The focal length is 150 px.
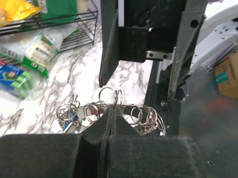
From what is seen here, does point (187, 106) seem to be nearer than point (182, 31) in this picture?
No

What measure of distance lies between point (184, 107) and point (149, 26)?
53.1 cm

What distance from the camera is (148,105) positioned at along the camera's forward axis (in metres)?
0.591

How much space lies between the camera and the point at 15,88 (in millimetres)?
411

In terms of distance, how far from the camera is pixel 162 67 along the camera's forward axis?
0.732 m

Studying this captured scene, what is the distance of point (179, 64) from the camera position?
145 mm

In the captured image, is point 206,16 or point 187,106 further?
point 187,106

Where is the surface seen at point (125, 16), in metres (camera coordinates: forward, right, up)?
(0.191, 0.008, 0.099)

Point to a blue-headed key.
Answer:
[69, 125]

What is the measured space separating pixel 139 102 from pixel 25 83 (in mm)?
400

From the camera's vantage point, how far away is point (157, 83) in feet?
2.180

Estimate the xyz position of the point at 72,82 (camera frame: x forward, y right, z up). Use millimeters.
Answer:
(550, -179, 33)

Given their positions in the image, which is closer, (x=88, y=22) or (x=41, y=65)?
(x=41, y=65)

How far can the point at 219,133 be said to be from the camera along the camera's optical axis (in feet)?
2.009

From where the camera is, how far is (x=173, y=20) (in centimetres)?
17.5

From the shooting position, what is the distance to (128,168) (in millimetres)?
29

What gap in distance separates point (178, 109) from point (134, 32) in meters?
0.509

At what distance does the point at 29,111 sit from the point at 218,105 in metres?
0.801
